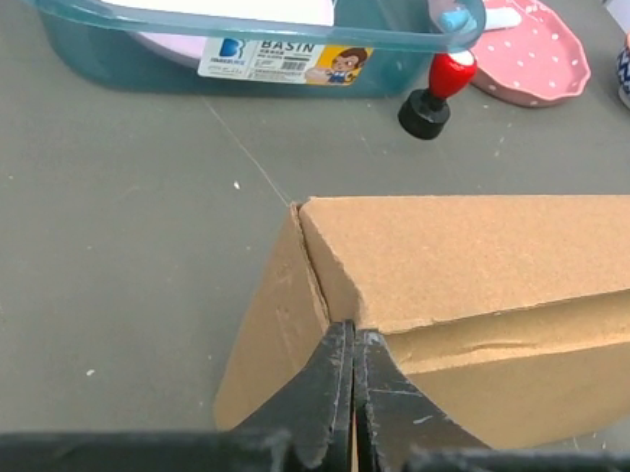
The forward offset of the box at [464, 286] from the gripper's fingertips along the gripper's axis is 1.4 centimeters.
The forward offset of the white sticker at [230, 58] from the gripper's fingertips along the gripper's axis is 27.7 centimeters.
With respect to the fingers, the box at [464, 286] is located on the right.
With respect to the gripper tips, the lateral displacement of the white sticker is 8.7 centimeters left.
